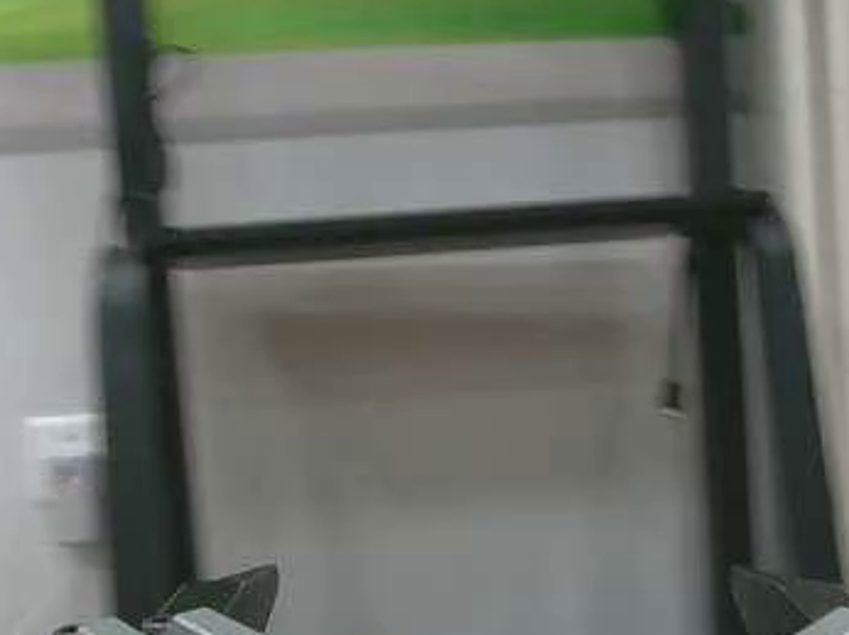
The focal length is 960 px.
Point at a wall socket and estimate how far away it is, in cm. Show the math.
Position in the image: (65, 444)
Edges: (65, 415), (65, 543)
Size in the image = 543 − 415 = 128 px
Physical size ≈ 12.3 cm
Depth = focal length × physical size / size in the image = 960 × 12.3 / 128 = 92.2 cm
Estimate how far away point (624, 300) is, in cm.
103.0
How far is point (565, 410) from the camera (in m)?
1.028
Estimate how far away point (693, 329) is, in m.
0.926
